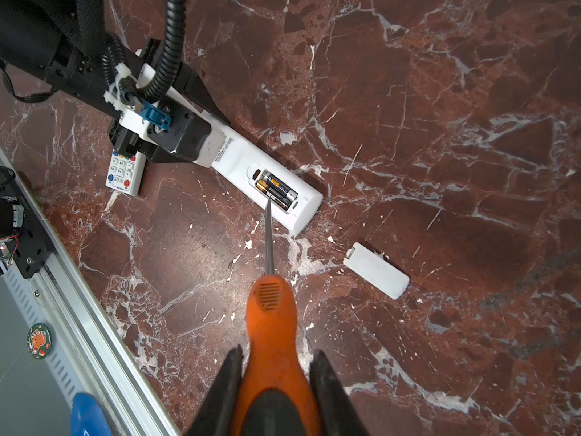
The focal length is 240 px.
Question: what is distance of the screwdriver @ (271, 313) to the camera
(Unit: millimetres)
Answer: 98 millimetres.

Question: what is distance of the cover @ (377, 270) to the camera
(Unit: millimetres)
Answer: 248 millimetres.

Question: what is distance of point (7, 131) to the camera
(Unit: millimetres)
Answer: 413 millimetres.

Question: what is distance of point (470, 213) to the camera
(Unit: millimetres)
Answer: 240 millimetres.

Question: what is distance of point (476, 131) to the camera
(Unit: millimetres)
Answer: 243 millimetres.

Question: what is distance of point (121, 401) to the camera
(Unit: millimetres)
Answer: 312 millimetres.

